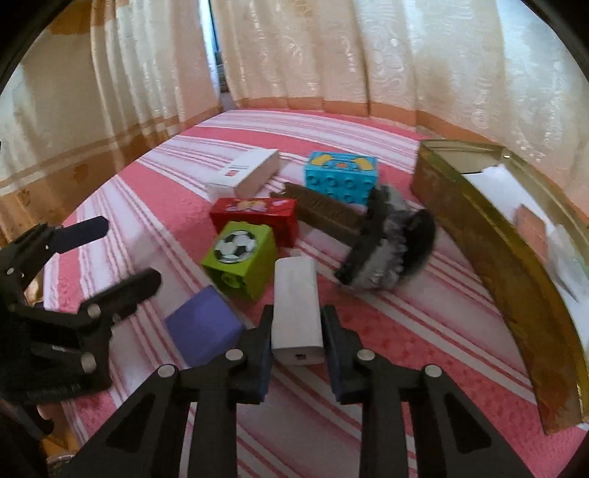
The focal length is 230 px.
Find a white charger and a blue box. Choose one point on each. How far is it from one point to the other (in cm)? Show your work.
White charger: pixel (297, 337), depth ≈ 9.3 cm
Blue box: pixel (342, 176), depth ≈ 17.8 cm
Gap in the image plane ≈ 10.7 cm
Depth gap = 17.8 - 9.3 = 8.5 cm
Straight-line distance = sqrt(gap in the image plane^2 + depth gap^2) = sqrt(10.7^2 + 8.5^2) = 13.7 cm
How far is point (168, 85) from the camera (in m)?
0.454
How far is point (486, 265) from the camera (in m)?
0.122
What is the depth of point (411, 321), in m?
0.121
